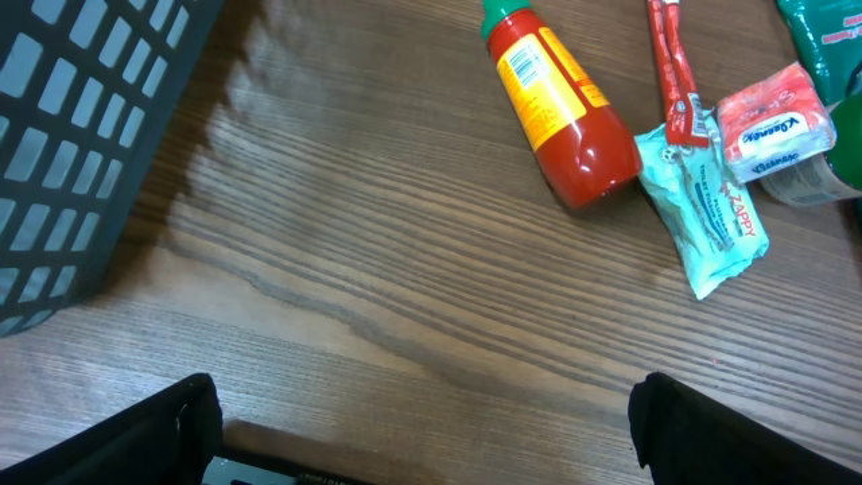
With col = 1 - int(2 * x / width), which index would the packet at (x=776, y=125) get, column 0 or column 1?
=> Column 0
From the camera's view, if a tape measure were pulled out from the teal pouch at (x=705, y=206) to reach the gripper, which way would it extend, right or left?
=> Left
If the gripper swept sideways toward the teal pouch, which of its sides, left or right, would the gripper reach first, as seen from the camera?
=> Left
Would panning the wrist camera slightly left bring the packet at (x=776, y=125) nearer the image centre?
=> No
